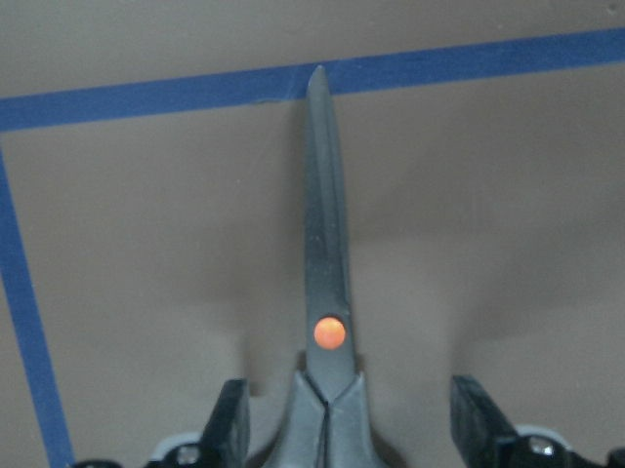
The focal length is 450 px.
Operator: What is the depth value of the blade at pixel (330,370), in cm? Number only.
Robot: 14.5
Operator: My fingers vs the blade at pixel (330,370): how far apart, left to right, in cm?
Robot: 0.7 left
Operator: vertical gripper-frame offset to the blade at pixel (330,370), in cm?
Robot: 1.6 up
